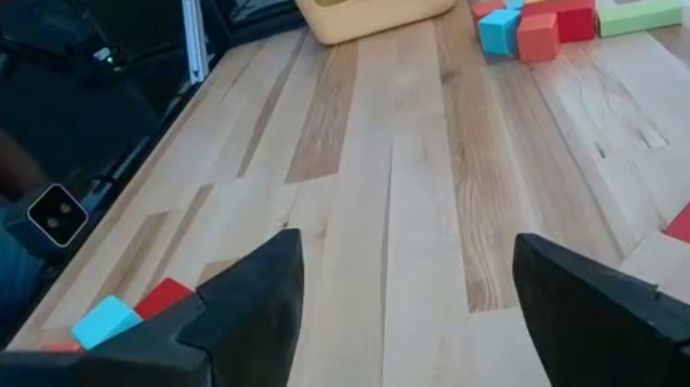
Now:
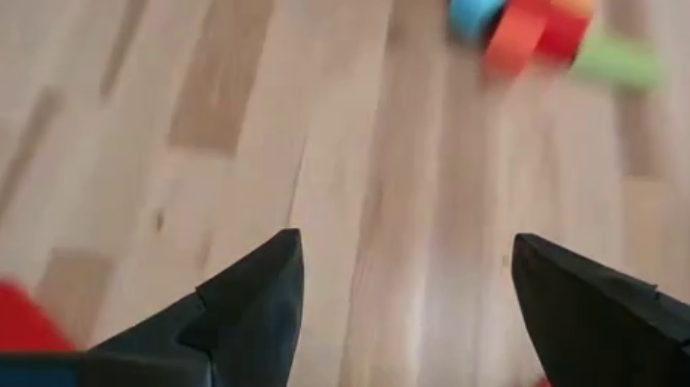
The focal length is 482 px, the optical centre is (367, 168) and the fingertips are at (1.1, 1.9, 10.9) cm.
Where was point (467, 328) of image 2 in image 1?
[583, 204]
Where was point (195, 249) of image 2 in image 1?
[313, 231]
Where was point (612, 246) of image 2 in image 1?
out of view
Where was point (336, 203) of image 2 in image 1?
[426, 169]
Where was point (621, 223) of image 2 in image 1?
out of view
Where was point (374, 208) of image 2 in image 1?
[461, 161]
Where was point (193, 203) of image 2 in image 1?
[310, 206]
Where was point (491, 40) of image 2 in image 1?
[518, 39]
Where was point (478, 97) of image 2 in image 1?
[528, 77]
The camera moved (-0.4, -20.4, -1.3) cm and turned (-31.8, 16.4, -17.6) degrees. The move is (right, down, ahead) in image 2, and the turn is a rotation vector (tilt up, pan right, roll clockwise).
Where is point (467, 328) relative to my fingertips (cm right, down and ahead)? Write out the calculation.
Same point in image 1: (583, 204)
Lens distortion: small
With the camera's turn undone = (583, 204) rotated by (31.8, -16.4, 17.6) degrees = (464, -25)
Parallax in y = -25 − 328 = -353 px
Pixels from centre = -25 − 168 = -193 px
Depth = (focal length × move down − pixels from centre × move ahead) / parallax = (482 × (-20.4) − (-193) × (-1.3)) / (-353) = (-9832.8 − 250.9) / (-353) = -10083.7 / (-353) = 28.6 cm
Right of the camera = (x − centre x) × depth / focal length = (467 − 367) × 28.6 / 482 = 5.9 cm
Down from the camera = (y − centre y) × depth / focal length = (328 − 168) × 28.6 / 482 = 9.5 cm
From the fingertips = (right, down, depth) − fingertips = (5.9, 9.5, 28.6) − (1.1, 1.9, 10.9) = (4.8, 7.6, 17.7) cm
Would the fingertips close on that exact spot? no
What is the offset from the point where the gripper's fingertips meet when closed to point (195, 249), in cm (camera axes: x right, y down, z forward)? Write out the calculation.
Same point in image 1: (313, 231)
Lens distortion: small
With the camera's turn undone = (313, 231) rotated by (31.8, -16.4, 17.6) degrees = (176, -104)
Parallax in y = -104 − 249 = -353 px
Pixels from centre = -104 − 168 = -272 px
Depth = (focal length × move down − pixels from centre × move ahead) / parallax = (482 × (-20.4) − (-272) × (-1.3)) / (-353) = (-9832.8 − 353.6) / (-353) = -10186.4 / (-353) = 28.9 cm
Right of the camera = (x − centre x) × depth / focal length = (195 − 367) × 28.9 / 482 = -10.3 cm
Down from the camera = (y − centre y) × depth / focal length = (249 − 168) × 28.9 / 482 = 4.9 cm
From the fingertips = (right, down, depth) − fingertips = (-10.3, 4.9, 28.9) − (1.1, 1.9, 10.9) = (-11.4, 3.0, 18.0) cm
Would the fingertips close on that exact spot? no
